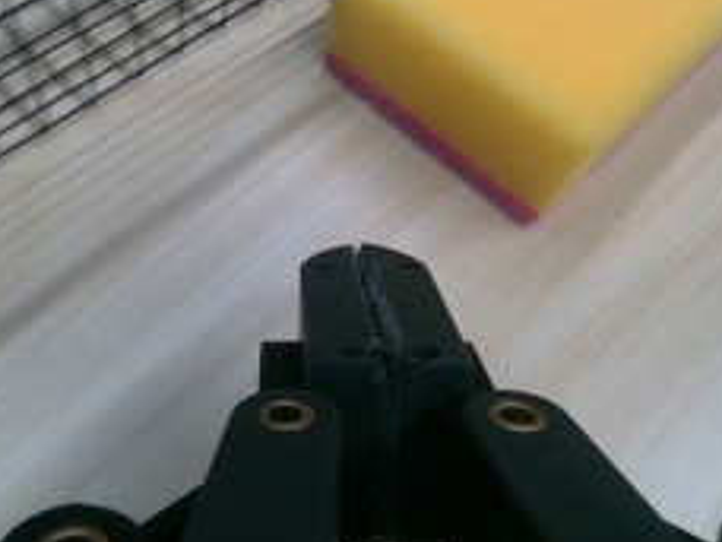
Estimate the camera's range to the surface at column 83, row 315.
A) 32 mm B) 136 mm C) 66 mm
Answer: B
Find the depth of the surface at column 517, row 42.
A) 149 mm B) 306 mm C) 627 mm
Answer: A
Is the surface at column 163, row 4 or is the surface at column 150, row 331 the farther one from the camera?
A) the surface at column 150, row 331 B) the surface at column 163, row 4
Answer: B
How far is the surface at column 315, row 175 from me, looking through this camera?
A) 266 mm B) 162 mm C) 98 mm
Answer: B
